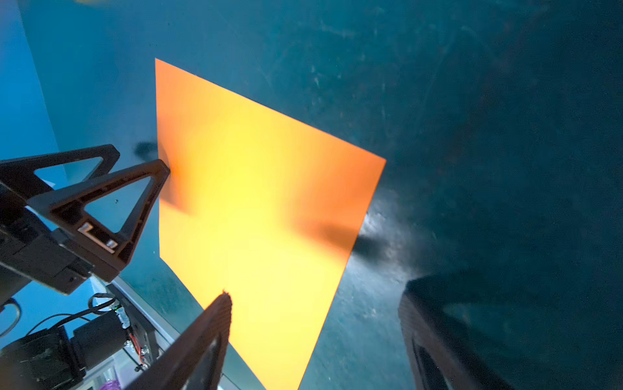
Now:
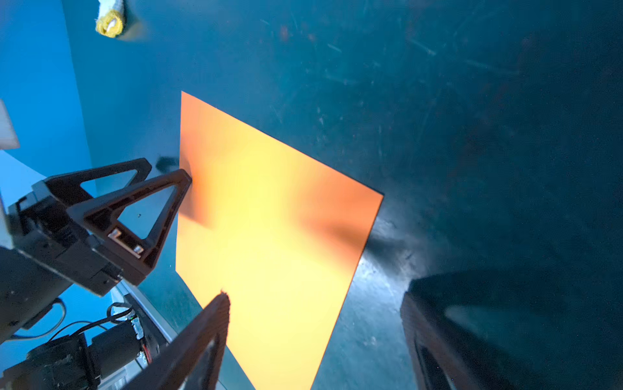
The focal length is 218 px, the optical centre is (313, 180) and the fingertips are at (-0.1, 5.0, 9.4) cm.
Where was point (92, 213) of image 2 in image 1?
[60, 206]
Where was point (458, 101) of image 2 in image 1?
[474, 47]
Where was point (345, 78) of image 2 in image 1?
[343, 29]
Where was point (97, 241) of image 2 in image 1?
[65, 235]
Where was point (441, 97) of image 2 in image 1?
[454, 43]
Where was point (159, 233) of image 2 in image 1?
[134, 226]
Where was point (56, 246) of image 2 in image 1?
[14, 241]
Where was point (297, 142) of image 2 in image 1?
[289, 107]
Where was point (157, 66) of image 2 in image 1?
[125, 31]
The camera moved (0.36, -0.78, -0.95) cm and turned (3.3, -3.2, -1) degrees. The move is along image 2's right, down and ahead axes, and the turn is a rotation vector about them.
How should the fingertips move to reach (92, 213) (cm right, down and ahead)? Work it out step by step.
Same point in image 1: (60, 206)
Lens distortion: small, but non-square pixels can throw off triangulation
Depth by eye ≈ 14.2 cm
Right of the camera = (x - centre x) * depth / focal length = (92 - 313) * 14.2 / 218 = -14.4 cm
Down from the camera = (y - centre y) * depth / focal length = (213 - 180) * 14.2 / 218 = 2.1 cm
From the fingertips = (right, down, depth) - fingertips = (-14.4, 2.1, 14.2) - (-0.1, 5.0, 9.4) = (-14.3, -2.9, 4.8) cm
If I closed now, would that point be between the fingertips? no
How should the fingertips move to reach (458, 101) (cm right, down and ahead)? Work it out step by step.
Same point in image 1: (474, 47)
Lens distortion: small
Without the rotation = (474, 47) rotated by (-3.3, 3.2, 1) degrees = (490, 61)
Shift in y = 61 - 101 = -40 px
Pixels from centre = 61 - 180 = -119 px
Depth = (focal length * move down - pixels from centre * move ahead) / shift = (218 * (-0.78) - (-119) * (-0.95)) / (-40) = (-170.04 - 113.05) / (-40) = -283.09 / (-40) = 7.1 cm
Right of the camera ≈ 4.7 cm
Down from the camera ≈ -2.4 cm
From the fingertips = (right, down, depth) - fingertips = (4.7, -2.4, 7.1) - (-0.1, 5.0, 9.4) = (4.8, -7.4, -2.3) cm
If I closed now, would that point be between the fingertips? no
